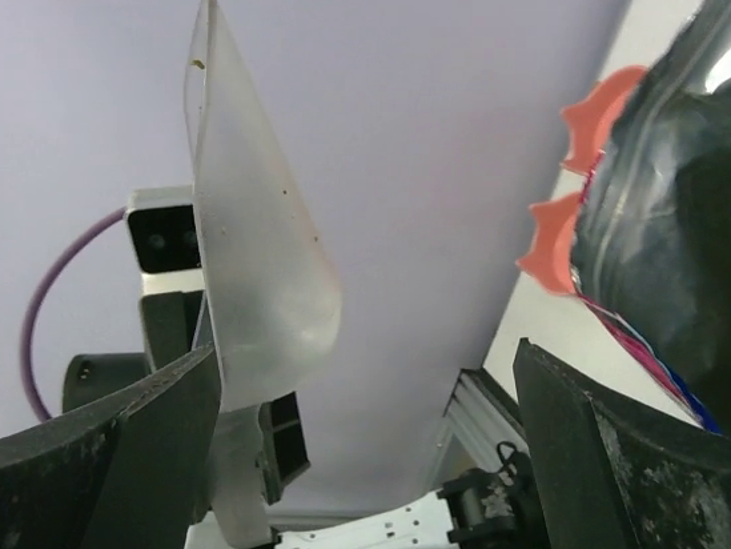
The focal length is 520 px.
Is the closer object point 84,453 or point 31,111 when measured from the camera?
point 84,453

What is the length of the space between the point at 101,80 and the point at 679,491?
0.662 m

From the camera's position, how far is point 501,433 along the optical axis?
0.728 meters

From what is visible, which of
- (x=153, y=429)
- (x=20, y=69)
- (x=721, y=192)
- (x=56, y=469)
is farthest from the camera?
(x=20, y=69)

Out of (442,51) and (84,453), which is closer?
(84,453)

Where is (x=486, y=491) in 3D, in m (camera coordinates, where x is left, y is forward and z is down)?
(-0.131, 0.551, 0.233)

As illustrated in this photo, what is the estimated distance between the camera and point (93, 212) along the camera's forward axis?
0.628m

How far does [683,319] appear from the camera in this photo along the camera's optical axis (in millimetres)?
231

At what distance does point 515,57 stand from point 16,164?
0.623 meters

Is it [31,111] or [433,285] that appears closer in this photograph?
[31,111]

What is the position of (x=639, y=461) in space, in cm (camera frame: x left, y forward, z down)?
(-4.0, 7.3, 2.7)

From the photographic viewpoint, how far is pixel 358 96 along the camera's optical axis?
0.669 meters

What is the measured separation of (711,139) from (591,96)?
1.466 feet

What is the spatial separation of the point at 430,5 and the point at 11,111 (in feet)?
1.617

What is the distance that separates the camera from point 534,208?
65.7cm

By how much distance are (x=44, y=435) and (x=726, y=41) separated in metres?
0.256

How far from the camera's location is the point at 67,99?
58.2cm

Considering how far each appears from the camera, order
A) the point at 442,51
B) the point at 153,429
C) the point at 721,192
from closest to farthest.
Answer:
1. the point at 153,429
2. the point at 721,192
3. the point at 442,51

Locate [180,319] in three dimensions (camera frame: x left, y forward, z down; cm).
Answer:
(9.2, 26.4, 2.2)

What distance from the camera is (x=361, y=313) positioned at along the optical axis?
2.535 ft

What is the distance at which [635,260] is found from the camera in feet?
0.741

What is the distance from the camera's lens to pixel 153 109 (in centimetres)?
61.0

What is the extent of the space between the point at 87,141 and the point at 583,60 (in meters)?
0.655
